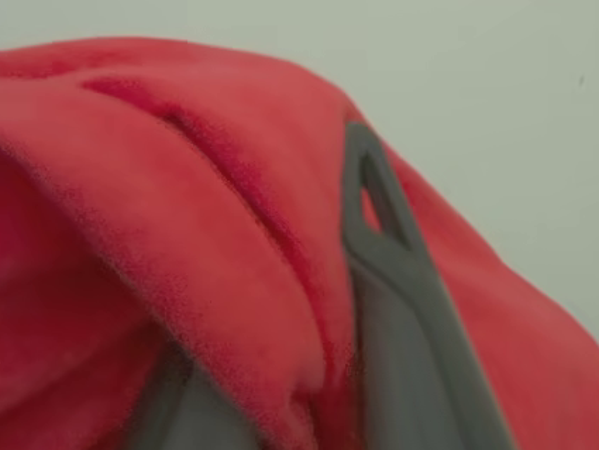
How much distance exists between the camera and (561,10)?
0.539 meters

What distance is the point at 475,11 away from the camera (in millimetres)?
535

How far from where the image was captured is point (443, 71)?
559 mm

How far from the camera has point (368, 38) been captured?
54.0 cm

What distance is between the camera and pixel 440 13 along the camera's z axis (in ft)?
1.751

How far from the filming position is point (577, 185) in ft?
2.046

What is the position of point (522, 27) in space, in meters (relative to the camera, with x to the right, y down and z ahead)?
(0.177, -0.156, 0.545)

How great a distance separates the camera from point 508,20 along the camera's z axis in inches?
21.27

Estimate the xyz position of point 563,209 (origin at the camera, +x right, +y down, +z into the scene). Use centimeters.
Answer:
(23.5, -1.5, 63.5)

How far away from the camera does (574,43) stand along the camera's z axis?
0.555 metres

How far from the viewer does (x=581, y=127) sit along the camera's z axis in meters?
0.594
